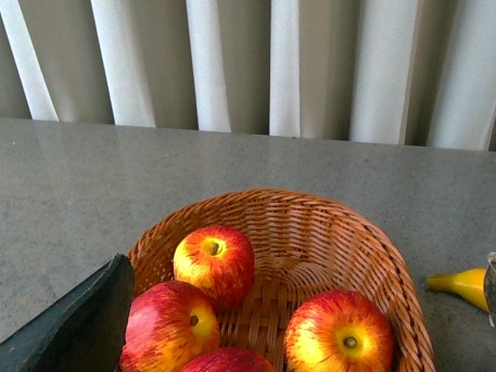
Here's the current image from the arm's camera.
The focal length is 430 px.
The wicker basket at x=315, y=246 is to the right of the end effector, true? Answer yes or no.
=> Yes
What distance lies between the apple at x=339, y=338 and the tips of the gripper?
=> Roughly 205 mm
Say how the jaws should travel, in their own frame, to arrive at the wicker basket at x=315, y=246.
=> Right by 41 mm / down by 203 mm / forward by 261 mm
